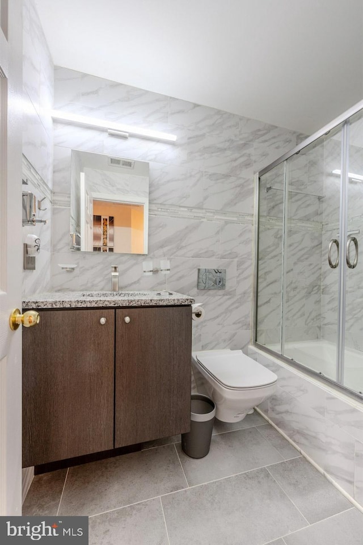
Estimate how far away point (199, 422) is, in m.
1.37
